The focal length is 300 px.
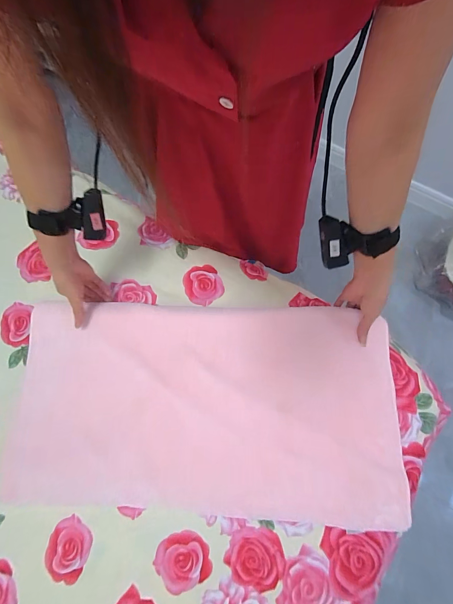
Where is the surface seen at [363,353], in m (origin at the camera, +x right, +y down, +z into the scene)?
(0.241, 0.092, 0.512)

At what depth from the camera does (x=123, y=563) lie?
1.512ft

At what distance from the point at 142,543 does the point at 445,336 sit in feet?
3.803

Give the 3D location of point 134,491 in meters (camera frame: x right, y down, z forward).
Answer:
(-0.155, 0.323, 0.488)

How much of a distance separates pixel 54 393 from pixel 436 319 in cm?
123.1

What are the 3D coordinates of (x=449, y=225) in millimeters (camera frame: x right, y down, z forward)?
(828, -278, 1094)

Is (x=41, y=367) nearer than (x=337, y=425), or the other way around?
(x=337, y=425)

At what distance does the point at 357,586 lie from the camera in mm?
427

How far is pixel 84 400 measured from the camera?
53.7 centimetres

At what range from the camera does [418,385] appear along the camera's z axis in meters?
0.516

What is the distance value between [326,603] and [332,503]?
0.145m

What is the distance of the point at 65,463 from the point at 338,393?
498 mm

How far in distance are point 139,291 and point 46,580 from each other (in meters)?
0.501

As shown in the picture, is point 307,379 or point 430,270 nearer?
point 307,379

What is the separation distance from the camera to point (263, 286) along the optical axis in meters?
0.621

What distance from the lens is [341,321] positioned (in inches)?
21.62

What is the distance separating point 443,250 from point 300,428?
0.991m

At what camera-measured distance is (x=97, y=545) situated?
1.548 ft

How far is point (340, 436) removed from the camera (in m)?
0.467

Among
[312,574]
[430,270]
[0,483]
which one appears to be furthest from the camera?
[430,270]

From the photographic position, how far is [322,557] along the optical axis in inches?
17.36

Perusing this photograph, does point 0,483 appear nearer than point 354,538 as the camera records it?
No

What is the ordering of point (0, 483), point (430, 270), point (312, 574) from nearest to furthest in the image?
point (312, 574)
point (0, 483)
point (430, 270)
